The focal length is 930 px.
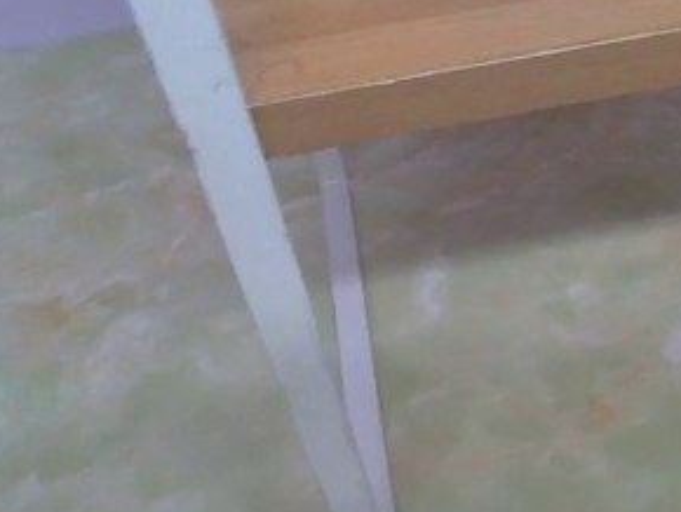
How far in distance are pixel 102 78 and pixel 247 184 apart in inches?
14.72

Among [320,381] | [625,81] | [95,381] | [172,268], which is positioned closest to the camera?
[625,81]

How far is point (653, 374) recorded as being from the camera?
11.82 inches

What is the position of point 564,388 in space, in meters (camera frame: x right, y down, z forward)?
(0.076, 0.045, 0.303)

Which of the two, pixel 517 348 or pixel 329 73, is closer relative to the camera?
pixel 329 73

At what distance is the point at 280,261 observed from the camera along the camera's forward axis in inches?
6.93

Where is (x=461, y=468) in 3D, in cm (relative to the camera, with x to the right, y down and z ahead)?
(3.8, 6.8, 28.7)

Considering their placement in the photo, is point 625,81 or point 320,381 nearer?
point 625,81

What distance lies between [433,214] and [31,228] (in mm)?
176

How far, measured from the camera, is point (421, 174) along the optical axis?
1.331 ft

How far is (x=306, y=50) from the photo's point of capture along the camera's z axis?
17.0 cm

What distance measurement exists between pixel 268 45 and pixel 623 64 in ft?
0.206

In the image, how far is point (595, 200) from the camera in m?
0.372

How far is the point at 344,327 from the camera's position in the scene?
0.342m

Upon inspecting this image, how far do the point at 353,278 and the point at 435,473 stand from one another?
9.7 cm

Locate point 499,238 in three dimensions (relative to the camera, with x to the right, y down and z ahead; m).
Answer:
(0.063, -0.007, 0.366)

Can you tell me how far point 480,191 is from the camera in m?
0.389

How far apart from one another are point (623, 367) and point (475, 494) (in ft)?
0.232

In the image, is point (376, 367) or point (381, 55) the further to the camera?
point (376, 367)

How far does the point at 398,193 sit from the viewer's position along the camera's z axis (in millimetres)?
399

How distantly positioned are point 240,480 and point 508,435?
0.089 m

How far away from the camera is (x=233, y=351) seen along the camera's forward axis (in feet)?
1.139

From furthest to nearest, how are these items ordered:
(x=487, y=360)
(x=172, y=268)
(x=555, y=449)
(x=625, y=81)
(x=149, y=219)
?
(x=149, y=219)
(x=172, y=268)
(x=487, y=360)
(x=555, y=449)
(x=625, y=81)
